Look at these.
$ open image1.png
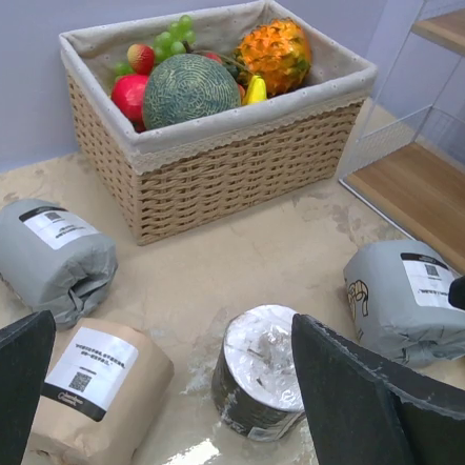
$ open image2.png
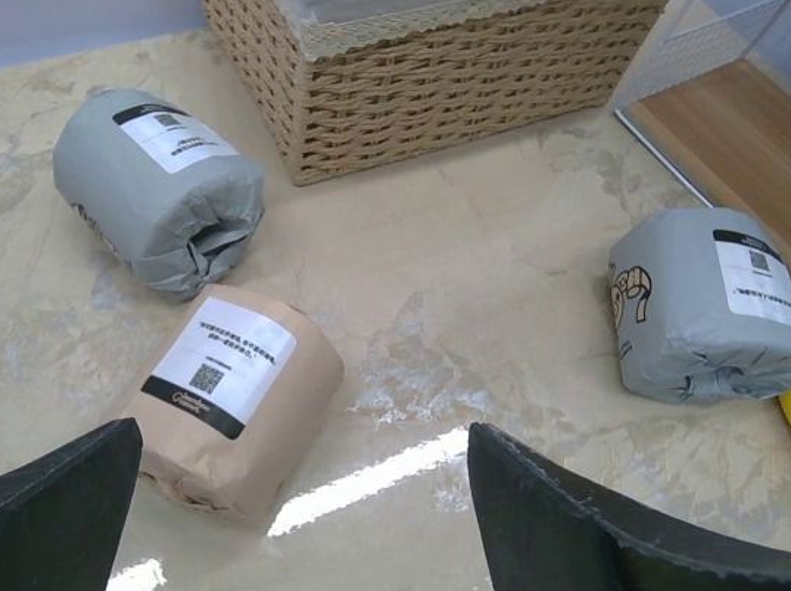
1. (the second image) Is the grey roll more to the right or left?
Left
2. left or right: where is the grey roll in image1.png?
Left
